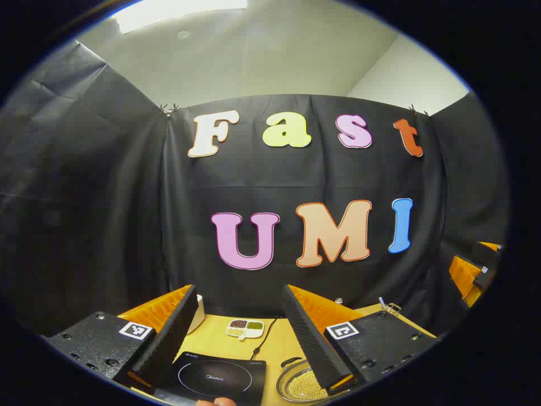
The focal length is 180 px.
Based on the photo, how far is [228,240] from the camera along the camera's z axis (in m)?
0.789

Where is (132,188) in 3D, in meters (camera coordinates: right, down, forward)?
(-0.610, -0.077, 0.629)

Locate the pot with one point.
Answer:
[300, 386]

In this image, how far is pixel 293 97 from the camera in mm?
986

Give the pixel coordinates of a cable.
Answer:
(266, 338)

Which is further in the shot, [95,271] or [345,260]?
[345,260]

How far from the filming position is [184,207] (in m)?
0.831

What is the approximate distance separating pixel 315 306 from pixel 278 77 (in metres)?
1.791

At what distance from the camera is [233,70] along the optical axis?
1.157 m

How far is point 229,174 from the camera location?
0.862m

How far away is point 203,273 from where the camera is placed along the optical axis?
76.4cm

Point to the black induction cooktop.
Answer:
[218,378]

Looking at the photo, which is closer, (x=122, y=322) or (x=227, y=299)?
(x=122, y=322)

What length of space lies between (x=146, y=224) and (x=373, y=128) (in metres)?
1.388

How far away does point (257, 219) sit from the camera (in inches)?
31.51

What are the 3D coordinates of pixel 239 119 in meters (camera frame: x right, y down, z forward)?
(-0.167, -0.566, 0.955)

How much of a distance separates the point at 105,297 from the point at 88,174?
1.675 ft

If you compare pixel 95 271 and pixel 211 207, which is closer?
pixel 95 271

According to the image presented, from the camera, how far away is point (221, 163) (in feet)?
2.887

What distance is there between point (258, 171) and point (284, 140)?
24.5 cm
